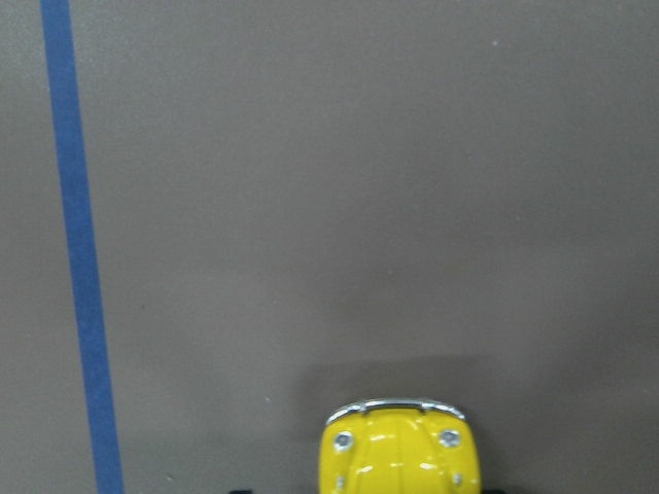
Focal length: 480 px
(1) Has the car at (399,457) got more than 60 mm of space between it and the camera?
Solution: Yes.
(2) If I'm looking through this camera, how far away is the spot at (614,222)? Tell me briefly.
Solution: It's about 149 mm away.
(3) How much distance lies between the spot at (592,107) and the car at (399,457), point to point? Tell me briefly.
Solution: Best guess: 121 mm.
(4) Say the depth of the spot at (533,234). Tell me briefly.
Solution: The spot at (533,234) sits about 152 mm away.
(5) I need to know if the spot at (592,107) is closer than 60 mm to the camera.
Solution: No.
